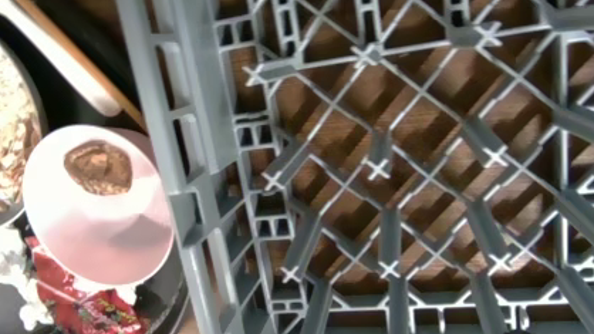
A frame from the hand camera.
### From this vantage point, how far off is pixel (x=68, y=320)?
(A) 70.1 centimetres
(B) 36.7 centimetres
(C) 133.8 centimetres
(B) 36.7 centimetres

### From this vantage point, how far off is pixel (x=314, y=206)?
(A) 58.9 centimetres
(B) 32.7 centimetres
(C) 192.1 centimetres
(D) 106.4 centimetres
(B) 32.7 centimetres

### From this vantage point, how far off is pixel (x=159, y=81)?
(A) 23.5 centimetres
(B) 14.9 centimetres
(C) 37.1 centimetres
(A) 23.5 centimetres

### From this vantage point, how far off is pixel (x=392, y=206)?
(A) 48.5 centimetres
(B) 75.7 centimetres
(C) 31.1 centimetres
(C) 31.1 centimetres

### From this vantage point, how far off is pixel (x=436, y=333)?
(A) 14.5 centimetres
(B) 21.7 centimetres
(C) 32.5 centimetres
(C) 32.5 centimetres

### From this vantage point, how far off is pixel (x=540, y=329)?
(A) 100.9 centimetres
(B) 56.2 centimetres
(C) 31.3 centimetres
(C) 31.3 centimetres

